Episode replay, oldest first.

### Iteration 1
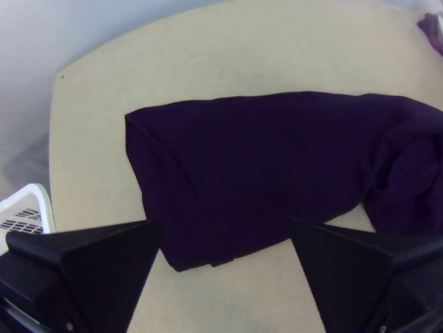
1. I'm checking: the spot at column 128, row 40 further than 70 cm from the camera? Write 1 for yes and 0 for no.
0
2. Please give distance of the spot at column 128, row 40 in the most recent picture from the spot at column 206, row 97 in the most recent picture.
21.4 cm

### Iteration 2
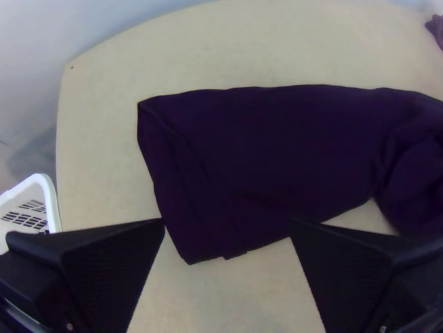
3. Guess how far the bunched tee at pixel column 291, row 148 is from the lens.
20.4 cm
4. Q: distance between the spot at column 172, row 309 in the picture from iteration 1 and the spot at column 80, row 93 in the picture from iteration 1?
36.1 cm
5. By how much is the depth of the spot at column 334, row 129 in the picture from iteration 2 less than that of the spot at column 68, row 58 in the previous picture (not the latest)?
12.0 cm
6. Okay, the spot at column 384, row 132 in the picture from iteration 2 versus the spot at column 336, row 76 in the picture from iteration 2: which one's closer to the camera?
The spot at column 384, row 132 in the picture from iteration 2
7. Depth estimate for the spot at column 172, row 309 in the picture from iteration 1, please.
20.6 cm
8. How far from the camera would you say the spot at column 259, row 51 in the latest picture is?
27.8 cm
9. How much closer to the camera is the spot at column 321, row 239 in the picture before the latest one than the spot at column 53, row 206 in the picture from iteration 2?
16.3 cm
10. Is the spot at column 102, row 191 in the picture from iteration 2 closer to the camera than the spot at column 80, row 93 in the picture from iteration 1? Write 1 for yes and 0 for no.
1
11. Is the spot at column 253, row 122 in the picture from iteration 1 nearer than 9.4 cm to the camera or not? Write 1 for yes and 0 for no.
0
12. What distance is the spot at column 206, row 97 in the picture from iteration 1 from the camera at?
27.0 cm
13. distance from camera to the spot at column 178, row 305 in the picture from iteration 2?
20.2 cm
